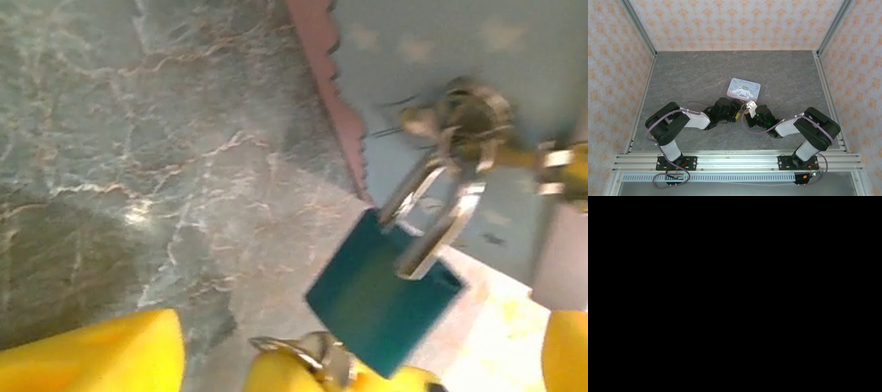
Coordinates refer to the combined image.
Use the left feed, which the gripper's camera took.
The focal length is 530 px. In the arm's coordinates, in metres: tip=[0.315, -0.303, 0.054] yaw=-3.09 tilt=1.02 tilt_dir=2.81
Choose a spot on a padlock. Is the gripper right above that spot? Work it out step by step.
Padlock: pixel (381, 293)
Spot straight below the gripper: (198, 234)
Gap right in the image: about 0.012 m
Gap up in the image: about -0.004 m
Image right, in the arm's axes = (cos(yaw), sin(yaw)) = (cos(-3.09), sin(-3.09)) = (-0.999, -0.052)
Image up, in the arm's axes = (-sin(yaw), cos(yaw)) = (0.052, -0.999)
Move = gap right * image right + gap up * image up = 0.012 * (-0.999, -0.052) + (-0.004) * (0.052, -0.999) = (-0.012, 0.003) m
Goal = tip + move = (0.315, -0.303) + (-0.012, 0.003) = (0.303, -0.300) m
Distance to move = sqrt((-0.012)^2 + 0.003^2) = 0.012 m
Lined up (within 0.02 m)? 0.012 < 0.02, so yes
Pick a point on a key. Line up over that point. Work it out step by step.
Key: pixel (314, 356)
Spot straight below the gripper: (198, 234)
Gap right in the image: about 0.000 m
Gap up in the image: about -0.021 m
Image right, in the arm's axes = (cos(yaw), sin(yaw)) = (cos(-3.09), sin(-3.09)) = (-0.999, -0.052)
Image up, in the arm's axes = (-sin(yaw), cos(yaw)) = (0.052, -0.999)
Move = gap right * image right + gap up * image up = 0.000 * (-0.999, -0.052) + (-0.021) * (0.052, -0.999) = (-0.001, 0.021) m
Goal = tip + move = (0.315, -0.303) + (-0.001, 0.021) = (0.314, -0.282) m
Distance to move = sqrt((-0.001)^2 + 0.021^2) = 0.021 m
Lined up before moving (within 0.02 m)? 0.021 >= 0.02, so no
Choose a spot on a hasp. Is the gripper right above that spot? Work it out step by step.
Hasp: pixel (469, 120)
Spot straight below the gripper: (198, 234)
Gap right in the image: about 0.032 m
Gap up in the image: about 0.028 m
Image right, in the arm's axes = (cos(yaw), sin(yaw)) = (cos(-3.09), sin(-3.09)) = (-0.999, -0.052)
Image up, in the arm's axes = (-sin(yaw), cos(yaw)) = (0.052, -0.999)
Move = gap right * image right + gap up * image up = 0.032 * (-0.999, -0.052) + 0.028 * (0.052, -0.999) = (-0.031, -0.030) m
Goal = tip + move = (0.315, -0.303) + (-0.031, -0.030) = (0.284, -0.333) m
Distance to move = sqrt((-0.031)^2 + (-0.030)^2) = 0.043 m
Lined up (within 0.02 m)? 0.043 >= 0.02, so no
